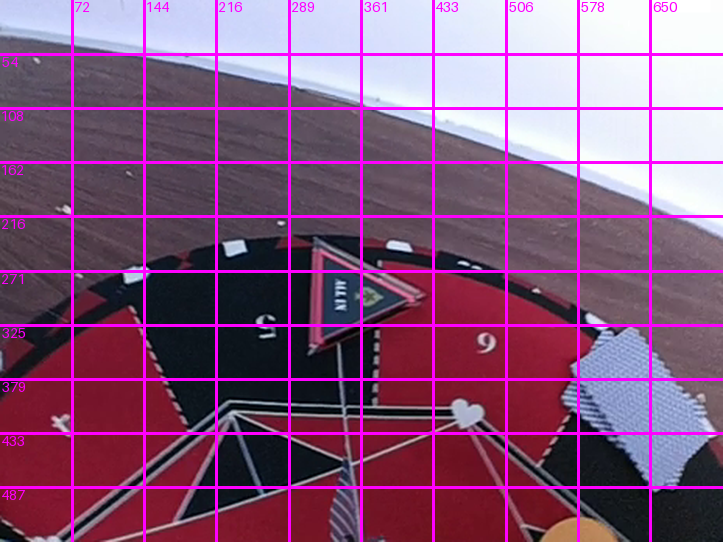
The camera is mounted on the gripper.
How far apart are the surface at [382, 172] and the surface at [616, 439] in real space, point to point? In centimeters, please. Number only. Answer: 22.1
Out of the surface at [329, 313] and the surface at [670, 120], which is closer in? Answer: surface at [329, 313]
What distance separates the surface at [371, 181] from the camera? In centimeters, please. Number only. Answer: 34.4
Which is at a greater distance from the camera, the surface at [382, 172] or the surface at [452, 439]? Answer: surface at [382, 172]
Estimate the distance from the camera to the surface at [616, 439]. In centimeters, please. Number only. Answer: 24.7
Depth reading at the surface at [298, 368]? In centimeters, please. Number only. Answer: 25.4
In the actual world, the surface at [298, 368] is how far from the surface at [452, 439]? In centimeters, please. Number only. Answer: 8.2
